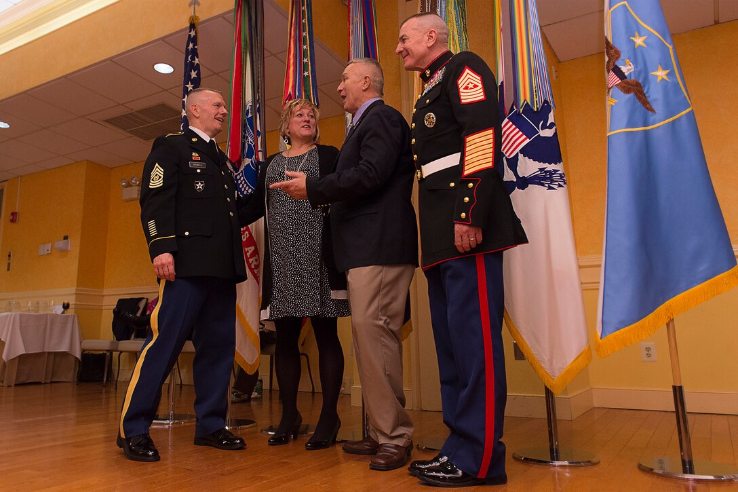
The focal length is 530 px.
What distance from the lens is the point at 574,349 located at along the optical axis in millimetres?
1896

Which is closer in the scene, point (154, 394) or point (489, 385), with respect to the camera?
point (489, 385)

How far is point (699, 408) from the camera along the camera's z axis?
319cm

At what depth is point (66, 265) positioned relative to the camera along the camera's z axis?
6.69 meters

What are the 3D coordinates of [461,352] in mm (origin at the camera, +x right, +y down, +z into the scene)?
(275, 316, 1570)

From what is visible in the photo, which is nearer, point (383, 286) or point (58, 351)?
point (383, 286)

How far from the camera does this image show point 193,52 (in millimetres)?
3664

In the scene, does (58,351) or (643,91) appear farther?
(58,351)

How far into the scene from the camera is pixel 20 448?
7.14 ft

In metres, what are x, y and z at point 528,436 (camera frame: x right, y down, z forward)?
(0.73, 0.88, 2.44)

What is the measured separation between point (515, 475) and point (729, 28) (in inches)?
140

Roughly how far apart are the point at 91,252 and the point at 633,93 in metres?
6.67

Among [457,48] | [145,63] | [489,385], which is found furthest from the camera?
[145,63]

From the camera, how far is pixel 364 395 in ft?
6.15

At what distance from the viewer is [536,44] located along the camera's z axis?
2139 mm

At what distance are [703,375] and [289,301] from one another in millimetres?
2653

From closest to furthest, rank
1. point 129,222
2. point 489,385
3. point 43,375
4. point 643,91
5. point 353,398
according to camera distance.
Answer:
point 489,385, point 643,91, point 353,398, point 43,375, point 129,222

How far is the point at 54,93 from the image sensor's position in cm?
505

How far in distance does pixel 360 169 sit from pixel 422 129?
254 mm

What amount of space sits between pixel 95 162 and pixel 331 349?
19.7 ft

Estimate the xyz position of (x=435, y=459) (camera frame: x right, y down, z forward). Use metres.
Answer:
(0.20, 0.65, 1.61)

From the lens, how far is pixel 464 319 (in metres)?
1.57

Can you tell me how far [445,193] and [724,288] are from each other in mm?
897
